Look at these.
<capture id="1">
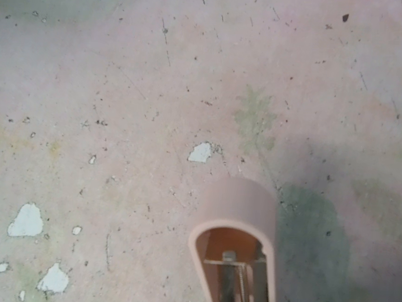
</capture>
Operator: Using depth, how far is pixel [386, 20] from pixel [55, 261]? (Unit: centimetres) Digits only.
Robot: 20.0
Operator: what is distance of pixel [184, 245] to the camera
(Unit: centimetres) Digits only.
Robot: 14.5
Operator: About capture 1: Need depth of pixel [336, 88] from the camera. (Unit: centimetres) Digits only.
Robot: 15.1
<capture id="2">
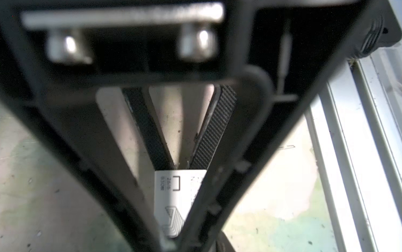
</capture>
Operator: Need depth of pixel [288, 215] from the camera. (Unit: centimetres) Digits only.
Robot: 11.1
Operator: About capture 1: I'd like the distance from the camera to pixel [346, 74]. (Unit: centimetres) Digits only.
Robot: 15.3
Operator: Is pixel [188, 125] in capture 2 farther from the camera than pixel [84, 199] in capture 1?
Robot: no
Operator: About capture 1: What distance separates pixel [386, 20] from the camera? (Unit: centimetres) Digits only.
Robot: 15.7
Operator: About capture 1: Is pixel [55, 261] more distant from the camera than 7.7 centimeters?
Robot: yes
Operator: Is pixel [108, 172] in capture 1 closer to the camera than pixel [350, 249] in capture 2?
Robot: no
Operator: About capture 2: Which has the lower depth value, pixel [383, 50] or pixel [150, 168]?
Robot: pixel [150, 168]
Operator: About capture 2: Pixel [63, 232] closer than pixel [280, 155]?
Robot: yes
